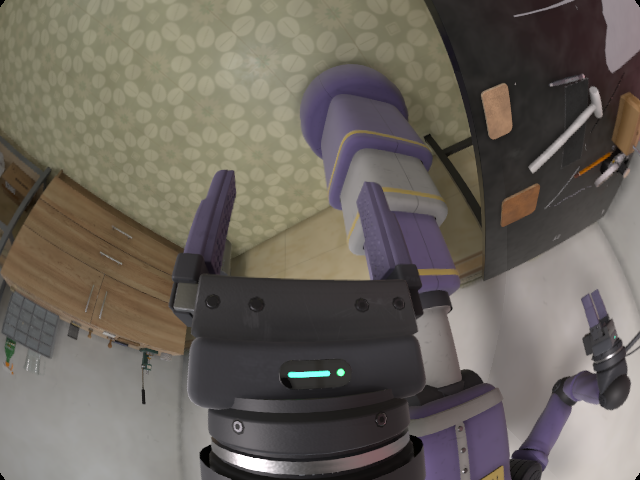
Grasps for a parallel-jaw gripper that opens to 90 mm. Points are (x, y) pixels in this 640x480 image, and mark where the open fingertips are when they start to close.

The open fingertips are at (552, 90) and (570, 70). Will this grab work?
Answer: No

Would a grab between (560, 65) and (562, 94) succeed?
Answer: Yes

